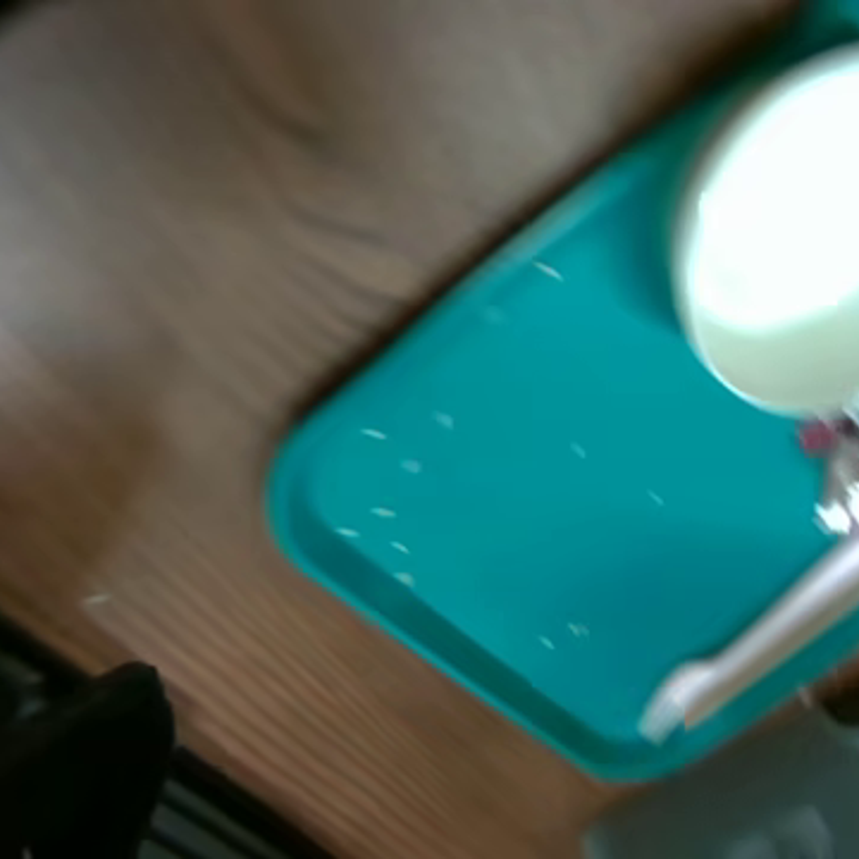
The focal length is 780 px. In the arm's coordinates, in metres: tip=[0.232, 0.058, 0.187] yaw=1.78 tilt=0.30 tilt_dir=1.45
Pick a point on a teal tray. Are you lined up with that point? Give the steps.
Teal tray: pixel (540, 497)
Going straight down, the gripper lands at: (368, 232)
Offset right in the image ~ 0.059 m
Offset up in the image ~ -0.117 m
Image right, in the arm's axes = (cos(yaw), sin(yaw)) = (cos(1.78), sin(1.78)) = (-0.208, 0.978)
Image up, in the arm's axes = (-sin(yaw), cos(yaw)) = (-0.978, -0.208)
Move = offset right * image right + offset up * image up = 0.059 * (-0.208, 0.978) + (-0.117) * (-0.978, -0.208) = (0.102, 0.082) m
Goal = tip + move = (0.232, 0.058) + (0.102, 0.082) = (0.334, 0.140) m
Length of the move = sqrt(0.102**2 + 0.082**2) = 0.131 m
Lined up (within 0.02 m)? 0.131 >= 0.02, so no
